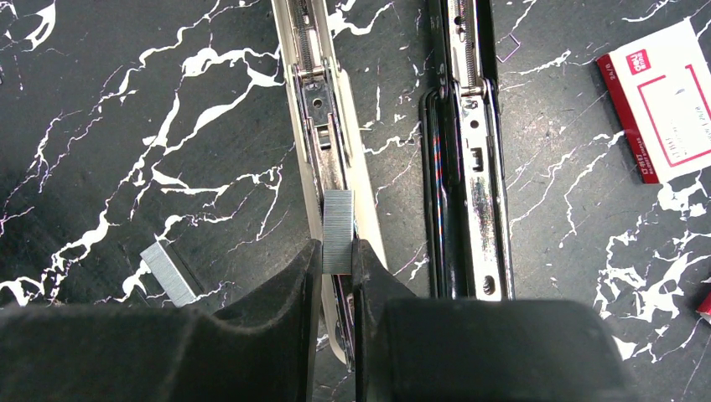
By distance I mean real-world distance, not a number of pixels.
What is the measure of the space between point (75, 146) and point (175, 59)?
73 millimetres

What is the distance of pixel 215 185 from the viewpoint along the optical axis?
0.193 metres

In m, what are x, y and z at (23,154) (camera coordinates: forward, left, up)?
(0.197, 0.182, 0.028)

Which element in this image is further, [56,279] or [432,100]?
[56,279]

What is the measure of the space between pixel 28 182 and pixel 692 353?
14.26 inches

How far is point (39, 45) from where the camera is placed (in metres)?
0.195

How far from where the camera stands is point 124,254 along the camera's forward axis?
196mm

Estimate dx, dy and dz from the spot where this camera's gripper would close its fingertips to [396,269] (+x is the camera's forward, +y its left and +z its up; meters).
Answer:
(0.040, -0.029, -0.016)

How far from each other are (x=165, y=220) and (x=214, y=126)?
5.7 centimetres

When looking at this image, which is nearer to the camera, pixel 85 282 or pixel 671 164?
pixel 671 164

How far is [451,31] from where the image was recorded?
0.164 m

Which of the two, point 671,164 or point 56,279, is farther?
point 56,279

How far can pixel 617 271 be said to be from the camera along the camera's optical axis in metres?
0.185

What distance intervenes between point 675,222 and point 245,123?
0.227 m

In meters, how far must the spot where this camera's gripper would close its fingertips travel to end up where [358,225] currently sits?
0.028

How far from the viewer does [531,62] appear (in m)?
0.184

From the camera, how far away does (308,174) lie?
17.5cm

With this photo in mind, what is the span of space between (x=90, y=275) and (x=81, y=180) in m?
0.052

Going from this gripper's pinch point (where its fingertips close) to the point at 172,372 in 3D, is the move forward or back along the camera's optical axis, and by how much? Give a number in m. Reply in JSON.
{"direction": "back", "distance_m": 0.117}

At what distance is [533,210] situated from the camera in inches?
7.31

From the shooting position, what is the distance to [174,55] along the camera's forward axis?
192 millimetres

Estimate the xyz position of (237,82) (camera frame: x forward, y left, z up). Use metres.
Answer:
(0.191, 0.062, 0.064)

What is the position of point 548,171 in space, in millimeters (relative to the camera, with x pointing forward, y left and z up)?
(185, -99, 17)

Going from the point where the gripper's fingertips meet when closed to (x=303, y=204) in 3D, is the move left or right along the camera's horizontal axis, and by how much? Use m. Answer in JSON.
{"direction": "left", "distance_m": 0.020}

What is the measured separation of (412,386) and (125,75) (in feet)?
0.737
